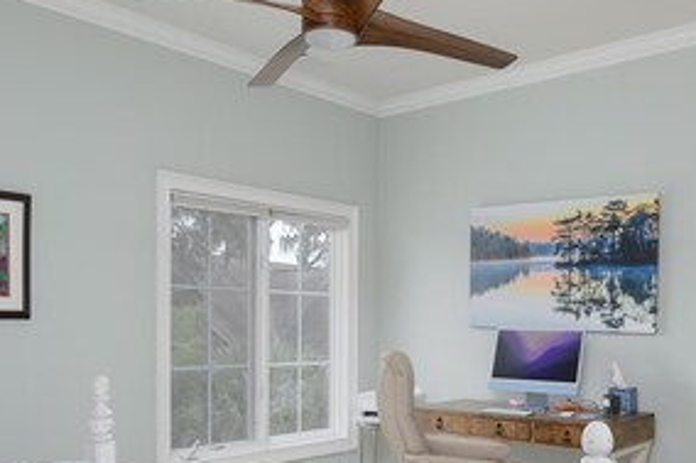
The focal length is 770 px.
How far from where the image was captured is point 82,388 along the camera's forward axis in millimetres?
3604

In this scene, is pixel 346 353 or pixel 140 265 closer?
pixel 140 265

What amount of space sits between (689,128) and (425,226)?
1704 millimetres

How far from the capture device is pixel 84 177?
3742mm

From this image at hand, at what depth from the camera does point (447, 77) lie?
15.6ft

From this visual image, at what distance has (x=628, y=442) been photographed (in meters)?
3.63

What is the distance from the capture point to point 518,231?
14.8 feet

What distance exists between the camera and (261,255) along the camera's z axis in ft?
14.9

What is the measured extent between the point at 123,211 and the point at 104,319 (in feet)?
1.79

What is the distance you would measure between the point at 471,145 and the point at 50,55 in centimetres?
245

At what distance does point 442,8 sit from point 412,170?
58.2 inches

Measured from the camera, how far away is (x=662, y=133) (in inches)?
160

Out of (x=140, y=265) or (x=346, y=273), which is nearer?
(x=140, y=265)

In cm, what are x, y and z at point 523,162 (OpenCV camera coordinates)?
(104, -39, 461)

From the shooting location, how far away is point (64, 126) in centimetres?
370

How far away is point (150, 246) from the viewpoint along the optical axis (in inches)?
156

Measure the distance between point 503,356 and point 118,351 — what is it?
210 centimetres

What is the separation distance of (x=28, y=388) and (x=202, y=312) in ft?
3.53

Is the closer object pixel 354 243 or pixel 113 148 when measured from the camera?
pixel 113 148

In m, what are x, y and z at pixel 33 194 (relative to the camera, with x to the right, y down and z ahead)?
(-1.41, -0.15, 3.54)

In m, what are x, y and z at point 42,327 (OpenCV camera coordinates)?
(-1.39, 0.45, 3.51)
